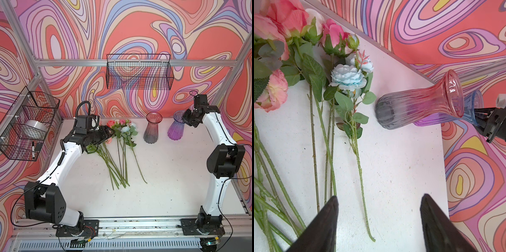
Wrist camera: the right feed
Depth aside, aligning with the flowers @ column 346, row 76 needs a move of six centimetres left and four centimetres up.
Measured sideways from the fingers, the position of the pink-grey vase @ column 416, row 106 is nine centimetres right.
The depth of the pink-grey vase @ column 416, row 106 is thirty-four centimetres.
